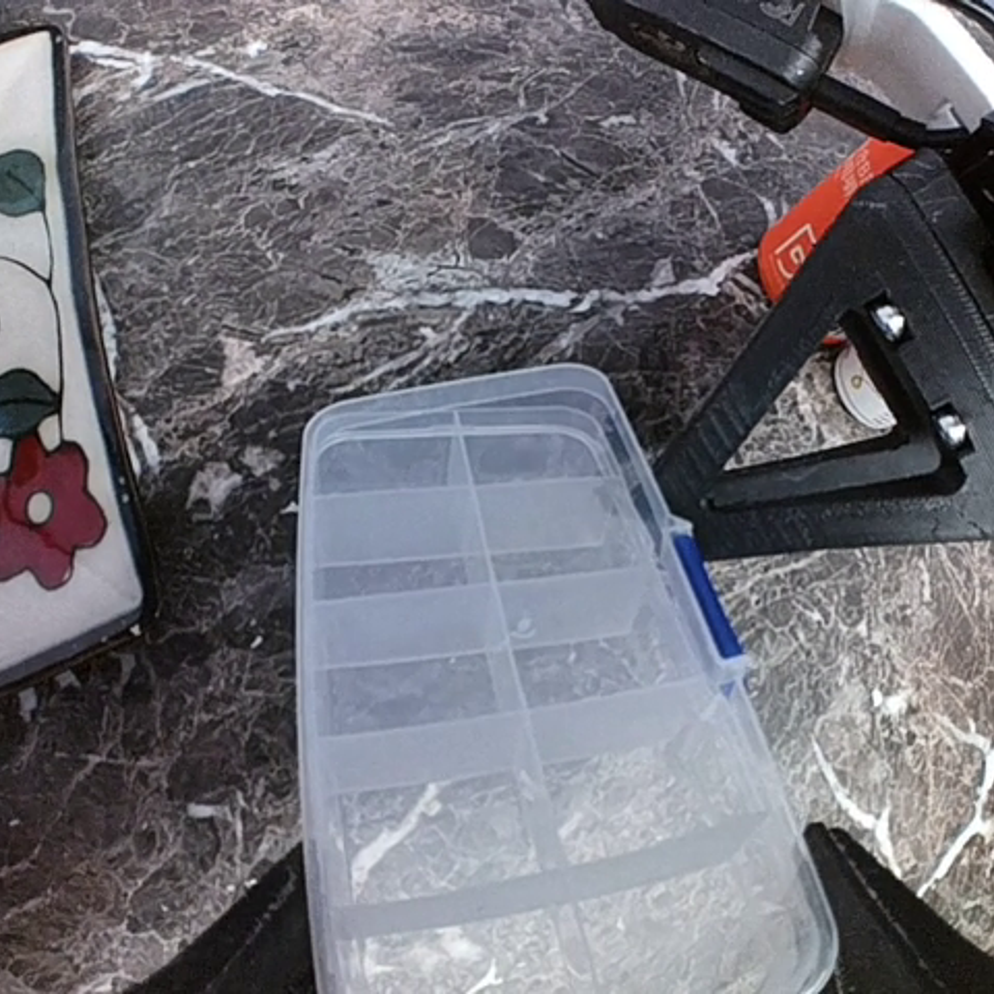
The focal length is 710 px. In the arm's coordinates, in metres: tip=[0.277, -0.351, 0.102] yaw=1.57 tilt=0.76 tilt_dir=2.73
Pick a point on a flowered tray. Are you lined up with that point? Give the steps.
Flowered tray: pixel (30, 558)
Spot straight below the gripper: (575, 876)
Offset right in the image ≈ -0.111 m
Offset up in the image ≈ 0.052 m
Image right, in the arm's axes = (cos(yaw), sin(yaw)) = (cos(1.57), sin(1.57)) = (0.001, 1.000)
Image up, in the arm's axes = (-sin(yaw), cos(yaw)) = (-1.000, 0.001)
Move = offset right × image right + offset up × image up = -0.111 × (0.001, 1.000) + 0.052 × (-1.000, 0.001) = (-0.052, -0.111) m
Target = tip + move = (0.277, -0.351) + (-0.052, -0.111) = (0.225, -0.462) m
Distance to move = √((-0.052)² + (-0.111)²) = 0.123 m
Lined up (within 0.02 m)? 0.123 ≥ 0.02, so no
